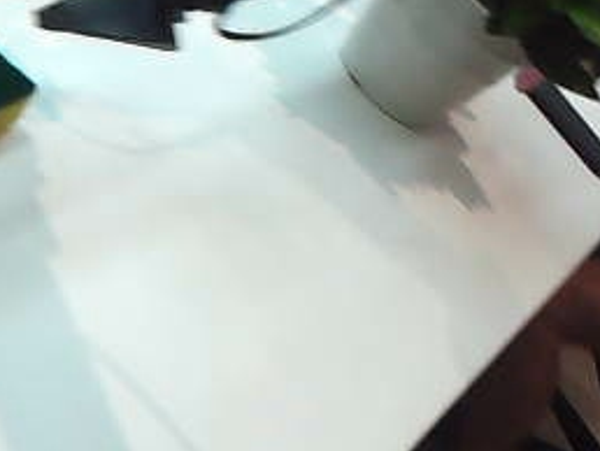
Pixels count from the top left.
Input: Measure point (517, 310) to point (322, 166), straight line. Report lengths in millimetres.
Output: That's roughly 212 mm.
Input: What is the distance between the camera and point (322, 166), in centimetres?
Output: 83.4 cm.
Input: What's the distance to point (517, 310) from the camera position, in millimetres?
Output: About 908 mm from the camera.
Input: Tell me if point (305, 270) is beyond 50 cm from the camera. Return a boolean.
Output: true
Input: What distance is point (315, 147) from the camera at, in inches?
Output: Maybe 33.4 in.
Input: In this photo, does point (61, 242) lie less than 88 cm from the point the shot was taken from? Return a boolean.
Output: true
